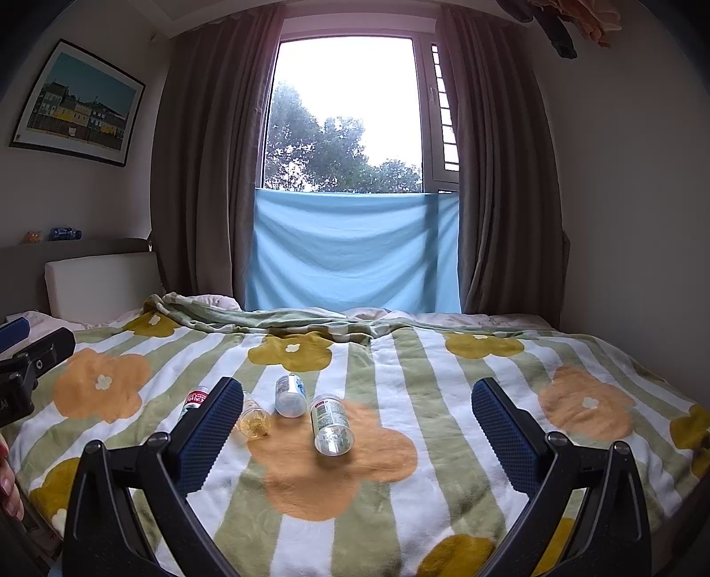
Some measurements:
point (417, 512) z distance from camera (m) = 0.26
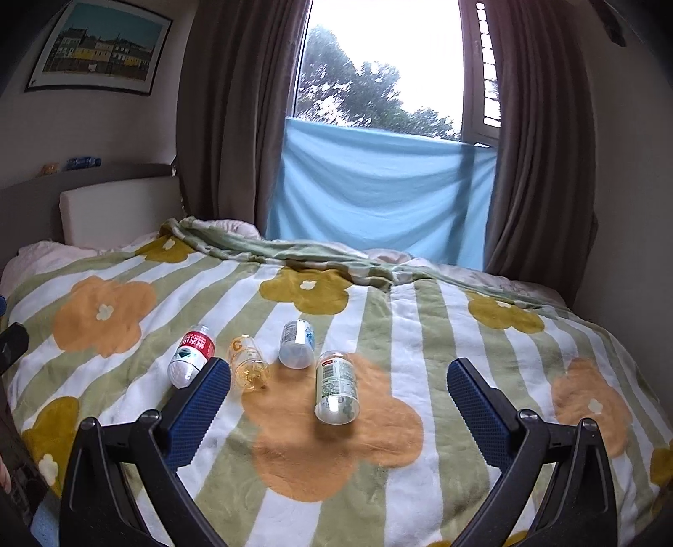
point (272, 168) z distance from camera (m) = 1.04
